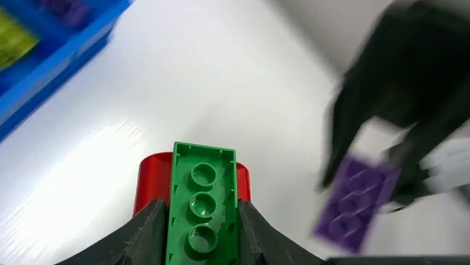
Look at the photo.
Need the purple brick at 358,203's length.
5.8 cm
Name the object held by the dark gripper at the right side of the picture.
a purple toy brick
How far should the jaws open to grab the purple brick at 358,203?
2.8 cm
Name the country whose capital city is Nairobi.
Kenya
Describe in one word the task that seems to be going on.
Assembling
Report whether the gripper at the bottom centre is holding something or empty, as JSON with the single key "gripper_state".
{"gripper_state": "holding something"}
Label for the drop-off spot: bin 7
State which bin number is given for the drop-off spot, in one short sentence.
The drop-off spot is bin 7.
